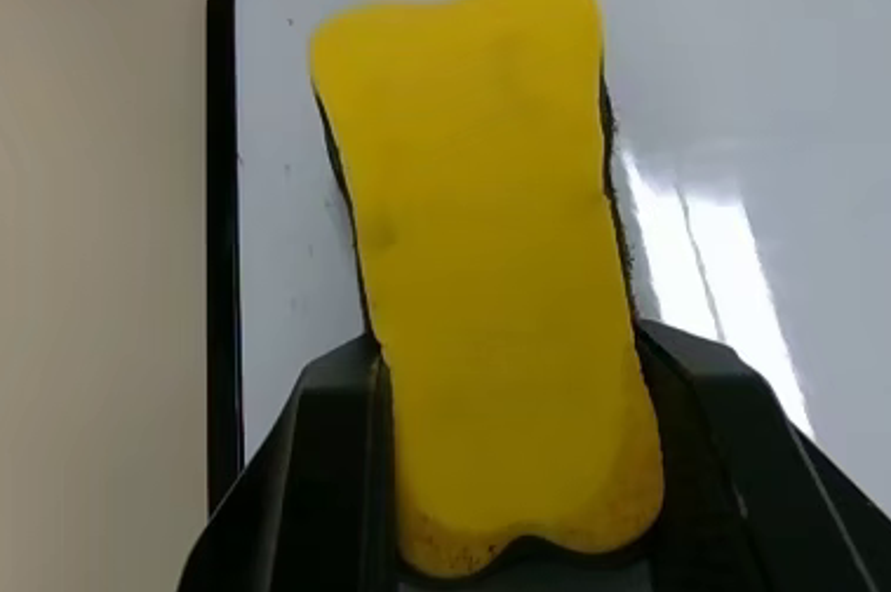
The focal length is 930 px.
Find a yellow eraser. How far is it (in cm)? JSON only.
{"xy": [461, 104], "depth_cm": 10.1}
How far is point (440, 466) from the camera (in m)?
0.086
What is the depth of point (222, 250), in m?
0.117
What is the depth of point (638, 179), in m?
0.116
